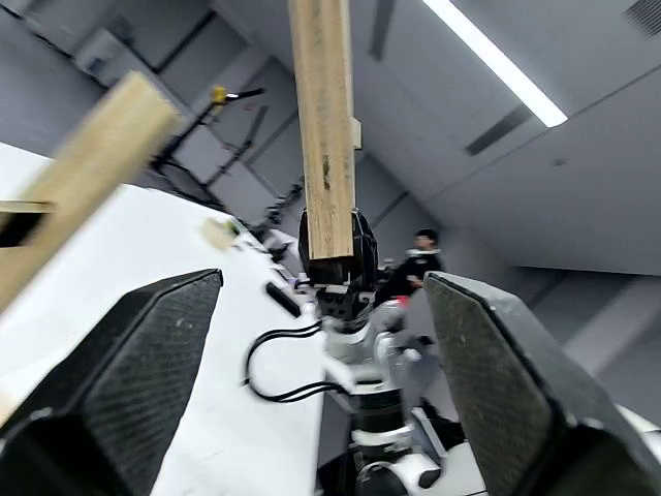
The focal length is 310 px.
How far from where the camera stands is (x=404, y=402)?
37.2 centimetres

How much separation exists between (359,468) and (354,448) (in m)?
0.025

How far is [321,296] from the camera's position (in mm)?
312

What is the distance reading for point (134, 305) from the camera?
6.5 cm

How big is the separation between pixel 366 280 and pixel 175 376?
249 mm

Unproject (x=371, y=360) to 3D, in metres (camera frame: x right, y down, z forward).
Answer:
(0.048, 0.115, 0.374)

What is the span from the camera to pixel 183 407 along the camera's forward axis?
0.251 ft

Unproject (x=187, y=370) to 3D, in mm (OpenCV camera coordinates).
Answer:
(-36, 26, 78)

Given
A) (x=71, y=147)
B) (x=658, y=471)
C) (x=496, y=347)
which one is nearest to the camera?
(x=658, y=471)

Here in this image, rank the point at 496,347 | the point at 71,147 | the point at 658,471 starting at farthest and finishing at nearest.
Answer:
the point at 71,147 > the point at 496,347 > the point at 658,471

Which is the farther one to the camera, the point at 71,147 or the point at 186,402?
the point at 71,147

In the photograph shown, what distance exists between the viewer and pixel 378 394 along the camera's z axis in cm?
36.7

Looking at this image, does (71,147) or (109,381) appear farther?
(71,147)

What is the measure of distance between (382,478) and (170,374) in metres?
0.342

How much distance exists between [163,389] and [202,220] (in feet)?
3.089

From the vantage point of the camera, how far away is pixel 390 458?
0.350 metres

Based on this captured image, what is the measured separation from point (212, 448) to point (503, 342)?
37.1 cm

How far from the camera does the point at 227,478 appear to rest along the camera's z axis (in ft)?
1.065

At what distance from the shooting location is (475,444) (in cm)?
6.9

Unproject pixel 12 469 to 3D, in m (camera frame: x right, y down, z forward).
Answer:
(-0.043, 0.027, 0.040)

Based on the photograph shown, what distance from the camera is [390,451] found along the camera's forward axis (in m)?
0.352

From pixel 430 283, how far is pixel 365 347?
0.287m

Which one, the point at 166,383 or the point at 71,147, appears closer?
the point at 166,383
